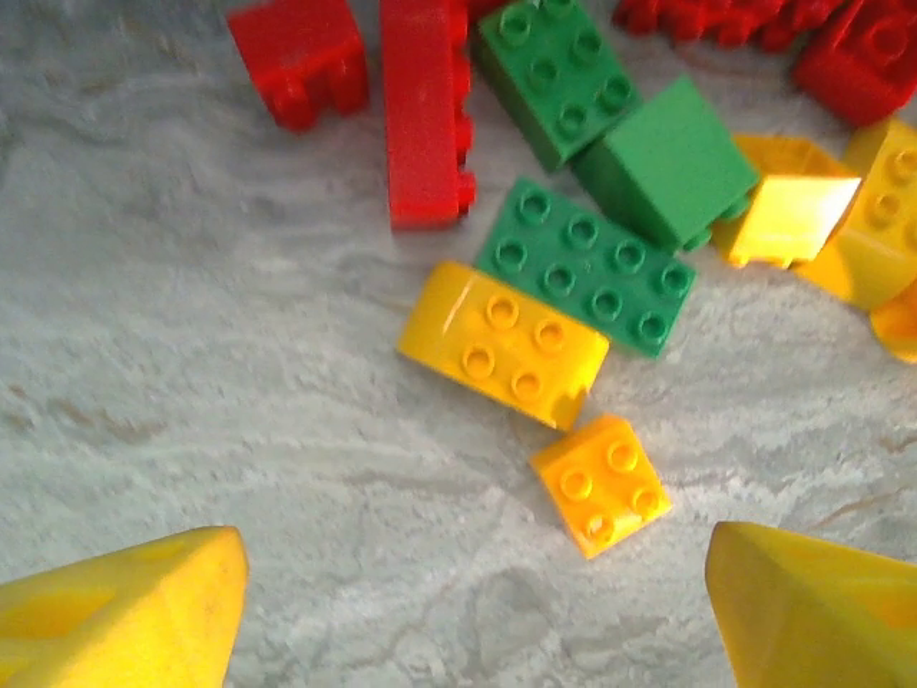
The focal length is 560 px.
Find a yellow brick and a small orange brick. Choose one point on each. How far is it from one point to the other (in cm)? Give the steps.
Yellow brick: at (502, 344), depth ≈ 16.6 cm
Small orange brick: at (602, 483), depth ≈ 17.0 cm
Difference across the image ≈ 5.2 cm
Depth difference = 17.0 - 16.6 = 0.4 cm
Total distance = sqrt(difference across the image^2 + depth difference^2) = sqrt(5.2^2 + 0.4^2) = 5.2 cm
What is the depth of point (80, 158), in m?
0.172
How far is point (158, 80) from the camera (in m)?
0.175
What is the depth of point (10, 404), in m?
0.170
